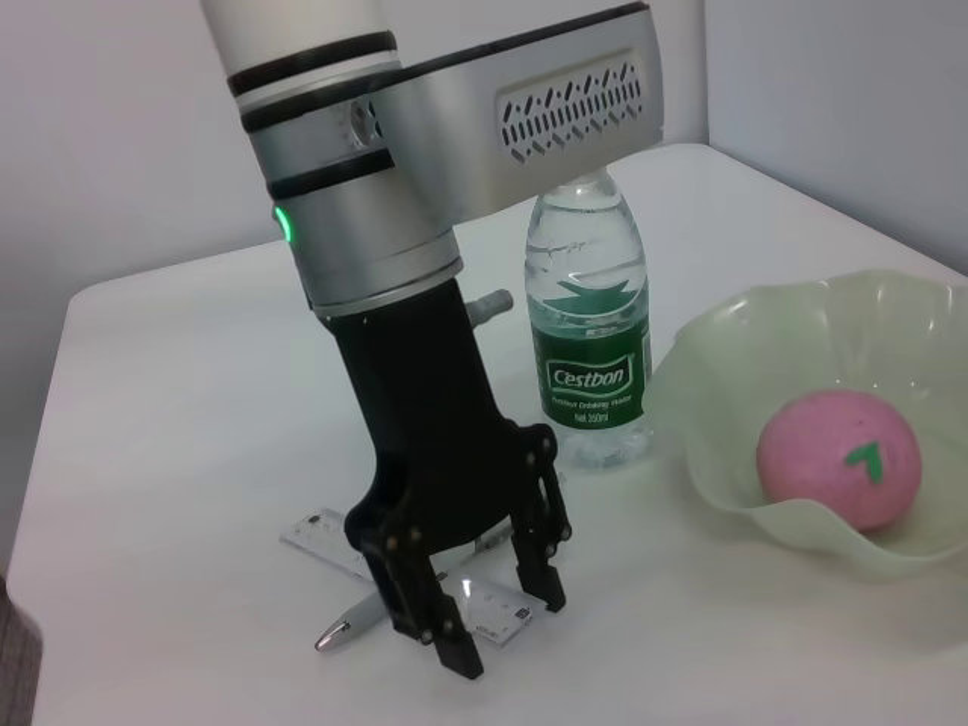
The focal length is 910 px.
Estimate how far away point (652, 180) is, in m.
0.82
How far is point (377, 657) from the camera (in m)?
0.39
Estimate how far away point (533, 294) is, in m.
0.44
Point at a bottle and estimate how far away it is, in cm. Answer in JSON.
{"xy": [586, 280], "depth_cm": 42.4}
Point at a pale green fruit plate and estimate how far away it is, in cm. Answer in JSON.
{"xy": [885, 333], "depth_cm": 49.0}
